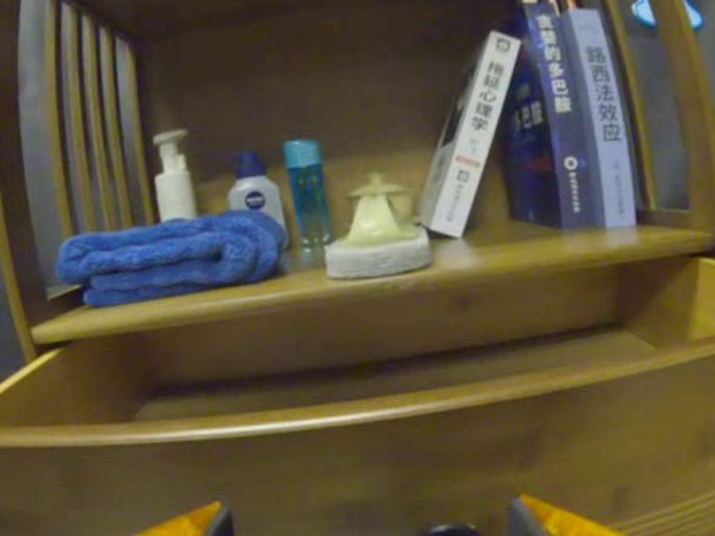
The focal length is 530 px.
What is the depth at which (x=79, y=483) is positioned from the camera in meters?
0.164

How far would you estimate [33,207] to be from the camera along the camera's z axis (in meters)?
0.690

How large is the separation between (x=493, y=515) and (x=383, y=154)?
1.894 ft

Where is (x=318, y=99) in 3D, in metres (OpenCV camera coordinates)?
(-0.052, -0.255, 0.664)

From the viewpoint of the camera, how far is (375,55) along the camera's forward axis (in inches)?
25.94

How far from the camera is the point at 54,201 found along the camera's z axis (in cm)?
68.7

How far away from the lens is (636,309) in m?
0.455

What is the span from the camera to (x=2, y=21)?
319 mm

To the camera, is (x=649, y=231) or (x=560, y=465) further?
(x=649, y=231)

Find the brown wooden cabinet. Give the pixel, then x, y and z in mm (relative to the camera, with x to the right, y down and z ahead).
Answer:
(318, 94), at (-52, -263, 664)

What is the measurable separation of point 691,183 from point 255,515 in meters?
0.410

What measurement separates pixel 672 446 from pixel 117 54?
2.402ft

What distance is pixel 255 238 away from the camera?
0.400 metres

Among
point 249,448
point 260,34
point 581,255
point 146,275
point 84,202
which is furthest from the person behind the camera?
point 260,34

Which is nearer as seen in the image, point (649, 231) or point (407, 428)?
point (407, 428)

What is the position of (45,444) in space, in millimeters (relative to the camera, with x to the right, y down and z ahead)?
(-117, 72, 162)

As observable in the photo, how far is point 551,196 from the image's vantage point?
50.8cm

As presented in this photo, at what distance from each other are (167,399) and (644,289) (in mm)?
467
